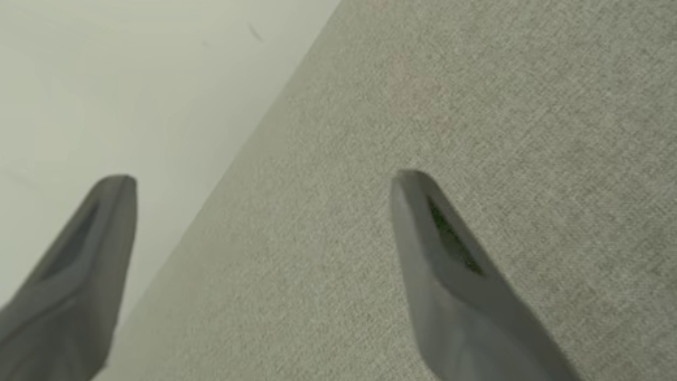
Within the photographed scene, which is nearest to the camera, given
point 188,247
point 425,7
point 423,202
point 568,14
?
point 423,202

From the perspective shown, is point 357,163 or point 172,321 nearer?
point 357,163

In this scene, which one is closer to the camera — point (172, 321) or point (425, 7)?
point (425, 7)

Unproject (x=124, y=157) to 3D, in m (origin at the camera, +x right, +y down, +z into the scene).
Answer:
(-0.227, -0.035, 0.662)

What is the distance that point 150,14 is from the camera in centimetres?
58.0

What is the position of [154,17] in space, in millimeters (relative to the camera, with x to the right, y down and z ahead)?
(-172, -163, 582)

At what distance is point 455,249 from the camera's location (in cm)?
9.7

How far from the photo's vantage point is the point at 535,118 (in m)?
0.221

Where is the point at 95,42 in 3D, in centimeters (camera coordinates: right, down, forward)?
(-23.0, -14.2, 58.7)

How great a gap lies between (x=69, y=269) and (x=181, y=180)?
2.027ft

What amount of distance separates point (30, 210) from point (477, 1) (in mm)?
581

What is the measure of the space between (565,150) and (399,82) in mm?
112

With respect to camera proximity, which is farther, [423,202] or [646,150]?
[646,150]

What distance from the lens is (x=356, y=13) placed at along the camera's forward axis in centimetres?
39.5

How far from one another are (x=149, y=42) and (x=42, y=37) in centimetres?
9.9

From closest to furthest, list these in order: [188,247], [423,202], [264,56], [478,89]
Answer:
1. [423,202]
2. [478,89]
3. [188,247]
4. [264,56]

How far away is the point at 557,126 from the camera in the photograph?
0.697 feet

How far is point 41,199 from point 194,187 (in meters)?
0.169

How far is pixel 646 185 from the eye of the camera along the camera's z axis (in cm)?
18.1

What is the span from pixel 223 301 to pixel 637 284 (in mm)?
255

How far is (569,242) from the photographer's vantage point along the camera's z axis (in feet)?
0.635

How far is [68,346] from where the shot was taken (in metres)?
0.081

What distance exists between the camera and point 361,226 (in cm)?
28.1
